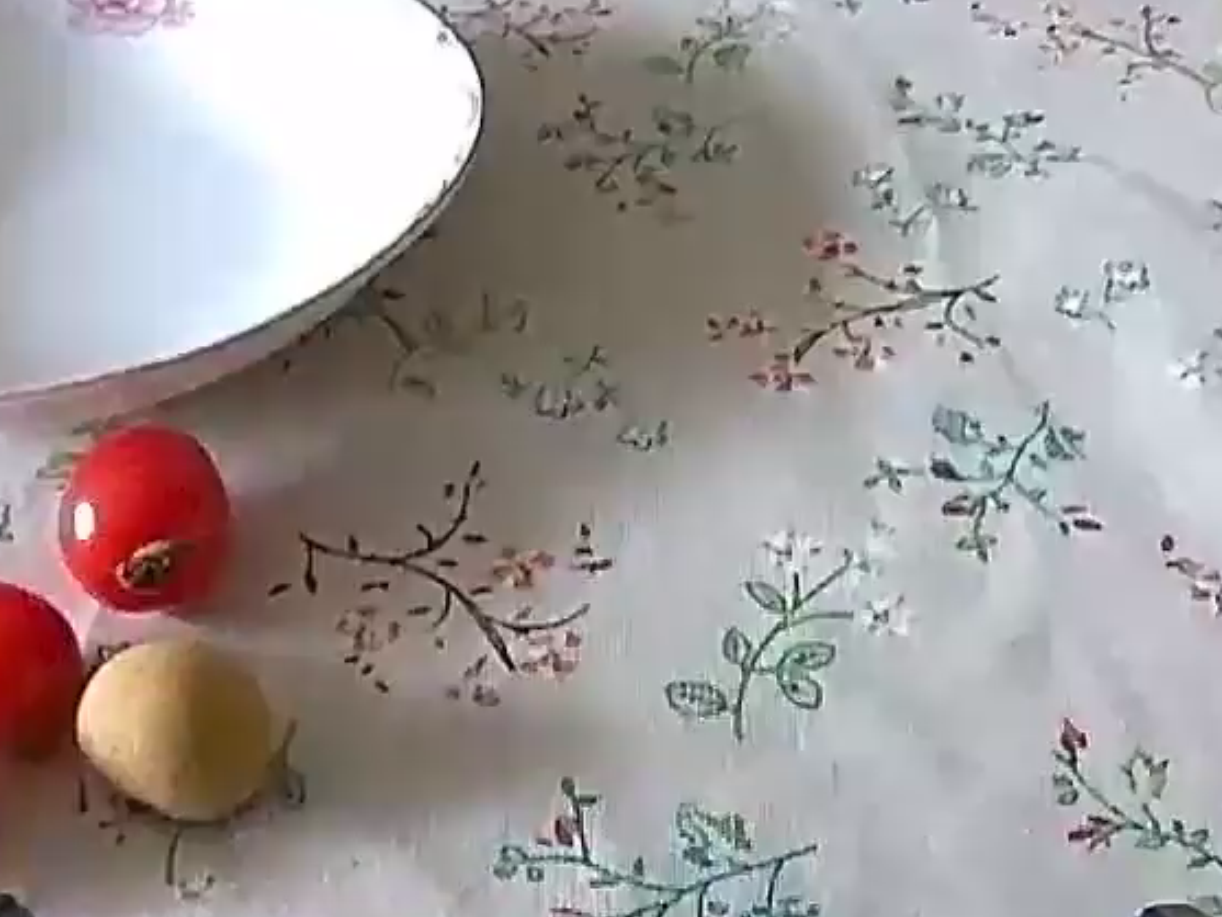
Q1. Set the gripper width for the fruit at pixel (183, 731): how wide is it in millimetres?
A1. 32 millimetres

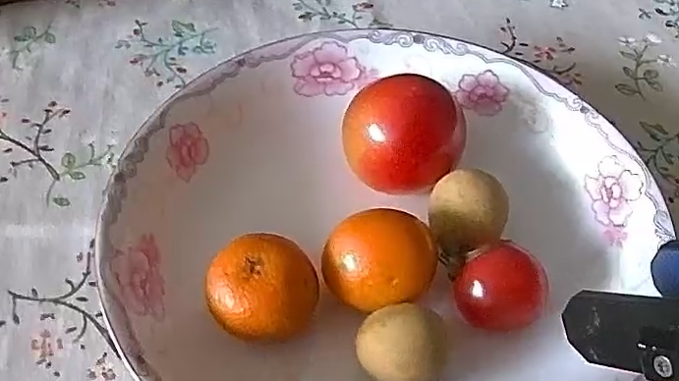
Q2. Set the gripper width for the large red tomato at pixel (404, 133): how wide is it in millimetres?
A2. 43 millimetres

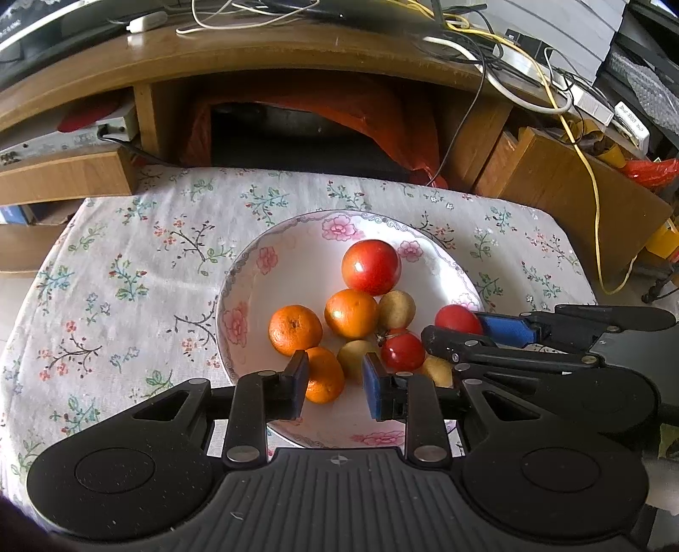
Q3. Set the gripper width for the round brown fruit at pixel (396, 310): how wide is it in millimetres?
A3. 26 millimetres

